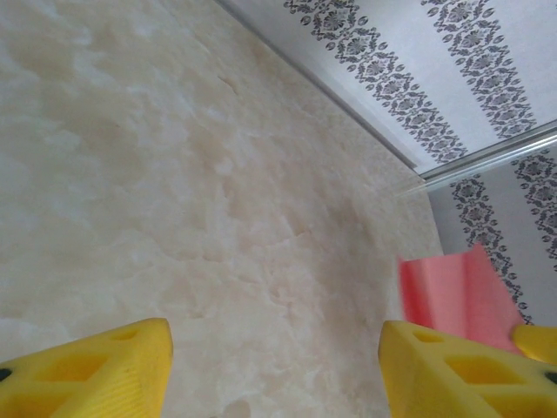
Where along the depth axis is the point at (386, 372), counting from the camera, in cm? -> 9.0
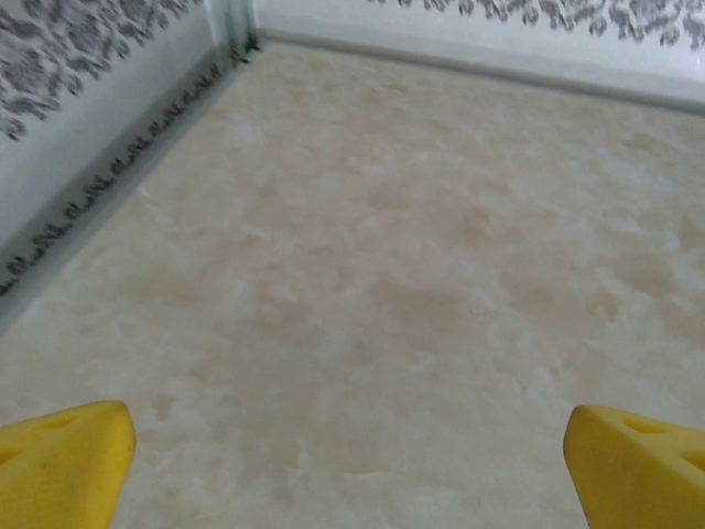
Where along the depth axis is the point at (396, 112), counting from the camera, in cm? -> 37.5
